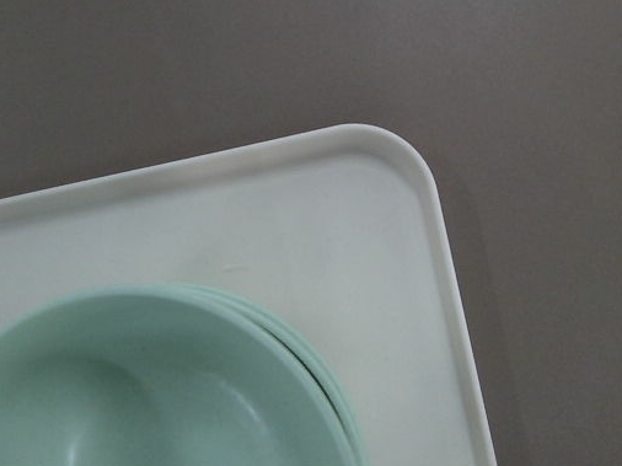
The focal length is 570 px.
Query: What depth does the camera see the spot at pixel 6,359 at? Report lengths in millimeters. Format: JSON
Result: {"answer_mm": 206}
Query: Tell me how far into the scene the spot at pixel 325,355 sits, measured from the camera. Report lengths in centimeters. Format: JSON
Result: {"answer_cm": 23.9}
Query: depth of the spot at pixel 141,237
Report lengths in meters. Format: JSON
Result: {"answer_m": 0.250}
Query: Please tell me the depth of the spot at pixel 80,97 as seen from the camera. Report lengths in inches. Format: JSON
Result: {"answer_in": 10.1}
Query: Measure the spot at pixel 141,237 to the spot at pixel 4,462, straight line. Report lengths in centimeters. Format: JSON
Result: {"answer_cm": 9.9}
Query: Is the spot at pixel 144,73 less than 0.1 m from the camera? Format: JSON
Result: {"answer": false}
